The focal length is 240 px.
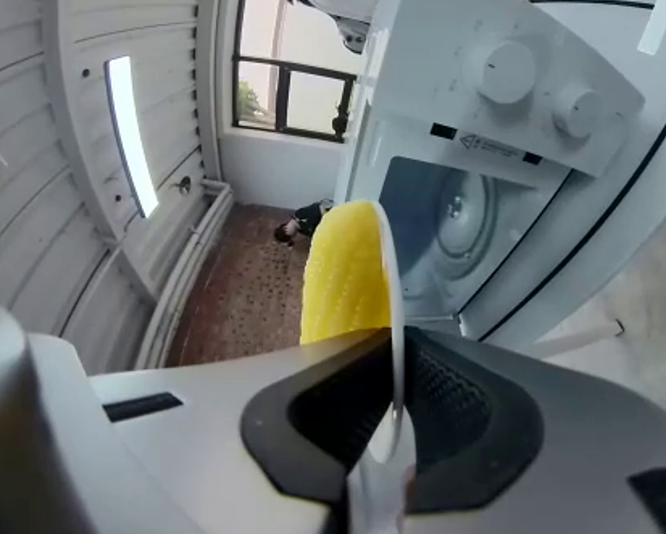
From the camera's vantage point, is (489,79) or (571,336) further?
(571,336)

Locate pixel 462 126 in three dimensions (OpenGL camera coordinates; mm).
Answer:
(83, 93, -128)

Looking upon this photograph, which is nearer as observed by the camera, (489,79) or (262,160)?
(489,79)

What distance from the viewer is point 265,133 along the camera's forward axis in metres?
3.22

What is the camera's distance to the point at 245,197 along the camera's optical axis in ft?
12.98

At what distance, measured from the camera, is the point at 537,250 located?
250mm

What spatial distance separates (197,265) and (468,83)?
3.48 meters

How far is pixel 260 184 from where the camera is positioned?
3.73 m

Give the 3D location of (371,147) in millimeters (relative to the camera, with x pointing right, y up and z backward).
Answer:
(29, 100, -188)

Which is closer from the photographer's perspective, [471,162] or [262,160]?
[471,162]

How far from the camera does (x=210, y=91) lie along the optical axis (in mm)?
2562

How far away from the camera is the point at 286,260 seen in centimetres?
346.1

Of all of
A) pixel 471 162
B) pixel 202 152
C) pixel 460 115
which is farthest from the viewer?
pixel 202 152

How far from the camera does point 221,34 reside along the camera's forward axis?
2112 mm

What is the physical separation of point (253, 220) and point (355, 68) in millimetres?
2666

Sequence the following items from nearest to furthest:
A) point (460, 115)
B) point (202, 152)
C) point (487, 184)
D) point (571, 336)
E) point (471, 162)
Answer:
1. point (460, 115)
2. point (471, 162)
3. point (487, 184)
4. point (571, 336)
5. point (202, 152)

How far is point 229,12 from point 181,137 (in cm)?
161.3

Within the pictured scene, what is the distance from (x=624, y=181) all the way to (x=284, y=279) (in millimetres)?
3277

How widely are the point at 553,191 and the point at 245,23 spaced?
3.80 meters

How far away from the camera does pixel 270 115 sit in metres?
3.15

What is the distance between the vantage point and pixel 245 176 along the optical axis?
3.64m

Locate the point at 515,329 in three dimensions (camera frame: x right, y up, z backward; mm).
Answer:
(265, -110, -305)

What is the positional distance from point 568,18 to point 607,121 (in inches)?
9.36
